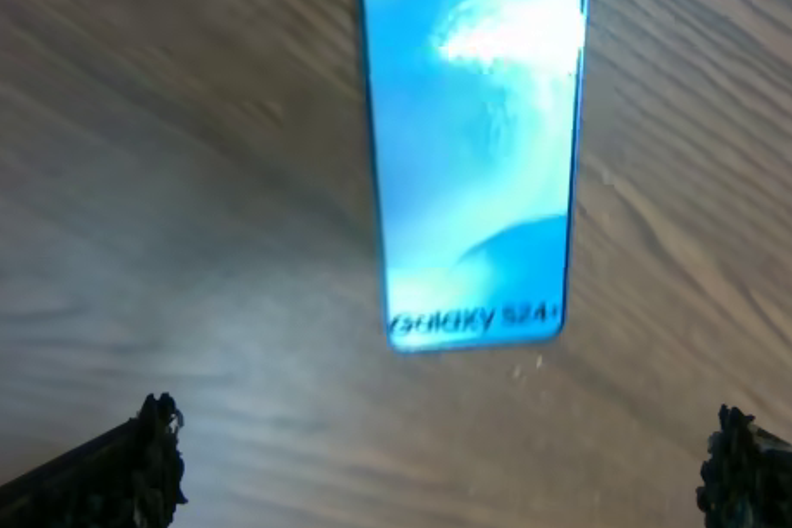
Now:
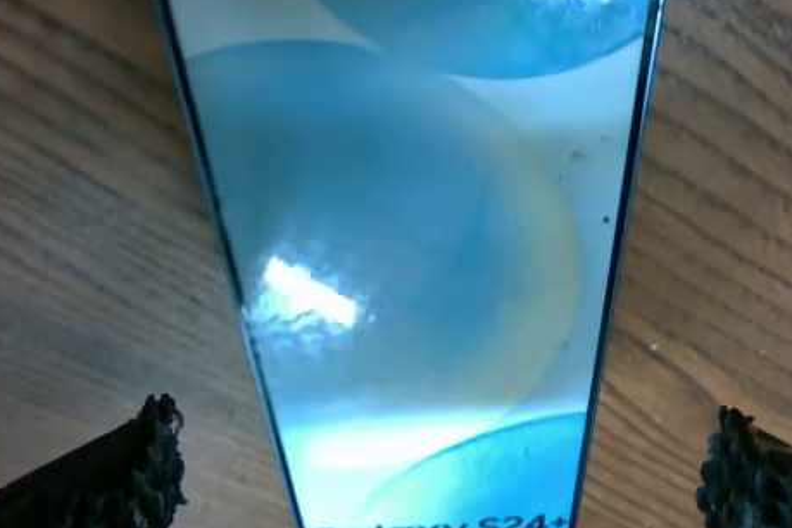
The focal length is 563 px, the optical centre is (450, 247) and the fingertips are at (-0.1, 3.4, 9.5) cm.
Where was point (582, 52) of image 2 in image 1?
out of view
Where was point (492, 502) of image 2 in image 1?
[512, 289]
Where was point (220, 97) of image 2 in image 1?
[377, 8]
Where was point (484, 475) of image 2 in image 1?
[505, 265]
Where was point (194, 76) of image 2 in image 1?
out of view
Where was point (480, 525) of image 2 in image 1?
[503, 313]
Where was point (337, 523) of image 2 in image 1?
[411, 308]
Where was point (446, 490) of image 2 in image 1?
[482, 277]
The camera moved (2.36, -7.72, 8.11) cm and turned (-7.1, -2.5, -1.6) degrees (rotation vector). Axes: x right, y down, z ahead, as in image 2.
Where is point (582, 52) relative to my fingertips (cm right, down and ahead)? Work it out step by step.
Same point in image 1: out of view, so can't triangulate
Estimated depth ≈ 8.8 cm
Right of the camera = (x - centre x) * depth / focal length = (582 - 450) * 8.8 / 563 = 2.1 cm
Down from the camera = (y - centre y) * depth / focal length = (52 - 247) * 8.8 / 563 = -3.0 cm
Offset = (right, down, depth) - fingertips = (2.1, -3.0, 8.8) - (-0.1, 3.4, 9.5) = (2.2, -6.4, -0.7) cm
Is that point where the fingertips would close? no
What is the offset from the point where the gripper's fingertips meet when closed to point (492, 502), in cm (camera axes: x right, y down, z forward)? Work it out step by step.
Same point in image 1: (512, 289)
Lens distortion: small
Without the rotation = (512, 289) rotated by (7.1, 2.5, 1.6) degrees = (537, 221)
Shift in y = 221 - 502 = -281 px
Pixels from centre = 221 - 247 = -26 px
Depth = (focal length * move down - pixels from centre * move ahead) / shift = (563 * (-7.72) - (-26) * 8.11) / (-281) = (-4346.36 - (-210.86)) / (-281) = -4135.5 / (-281) = 14.7 cm
Right of the camera = (x - centre x) * depth / focal length = (492 - 450) * 14.7 / 563 = 1.1 cm
Down from the camera = (y - centre y) * depth / focal length = (502 - 247) * 14.7 / 563 = 6.7 cm
Offset = (right, down, depth) - fingertips = (1.1, 6.7, 14.7) - (-0.1, 3.4, 9.5) = (1.2, 3.3, 5.2) cm
Is that point where the fingertips would close? no
